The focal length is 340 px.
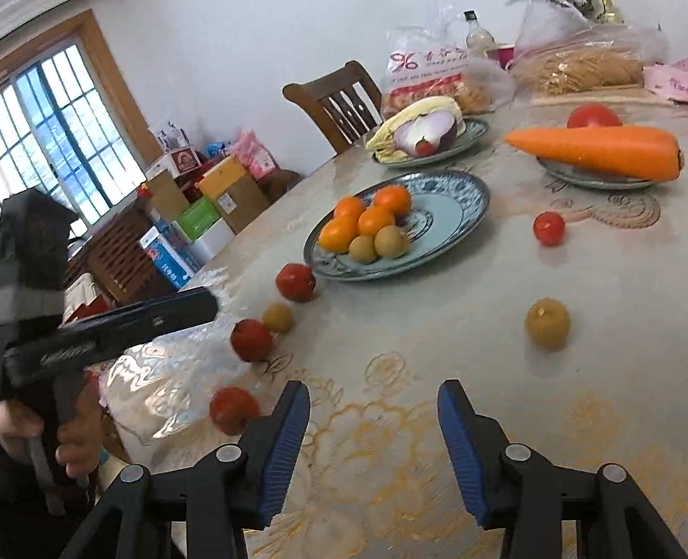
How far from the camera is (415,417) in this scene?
0.521ft

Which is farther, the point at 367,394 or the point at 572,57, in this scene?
the point at 572,57

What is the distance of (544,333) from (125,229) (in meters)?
2.16

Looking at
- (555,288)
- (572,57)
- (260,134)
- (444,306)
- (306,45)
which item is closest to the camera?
(555,288)

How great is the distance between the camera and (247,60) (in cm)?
142.0

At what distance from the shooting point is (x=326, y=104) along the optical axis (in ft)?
2.86

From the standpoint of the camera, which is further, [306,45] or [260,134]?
[260,134]

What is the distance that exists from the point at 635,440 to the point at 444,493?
0.09 meters

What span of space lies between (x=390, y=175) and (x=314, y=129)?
1322mm

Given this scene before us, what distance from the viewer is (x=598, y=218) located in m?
0.20

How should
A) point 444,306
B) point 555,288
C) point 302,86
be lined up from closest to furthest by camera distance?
point 555,288
point 444,306
point 302,86

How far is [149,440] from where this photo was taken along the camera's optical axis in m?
0.23

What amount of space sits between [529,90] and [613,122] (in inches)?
15.23

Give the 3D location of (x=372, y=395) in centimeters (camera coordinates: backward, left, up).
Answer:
(-18.2, -1.5, -6.5)

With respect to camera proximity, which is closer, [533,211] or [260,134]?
[533,211]

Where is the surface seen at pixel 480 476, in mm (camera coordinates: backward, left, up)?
(-65, -31, -46)

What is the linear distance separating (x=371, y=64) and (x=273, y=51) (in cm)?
51.1

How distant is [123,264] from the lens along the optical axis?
5.565 ft

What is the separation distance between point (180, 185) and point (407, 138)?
1729 mm

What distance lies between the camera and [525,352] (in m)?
0.16

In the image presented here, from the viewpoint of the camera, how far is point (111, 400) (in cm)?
32.4

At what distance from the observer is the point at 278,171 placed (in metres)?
1.84

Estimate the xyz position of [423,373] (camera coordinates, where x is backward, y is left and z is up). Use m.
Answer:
(-0.178, -0.043, -0.052)
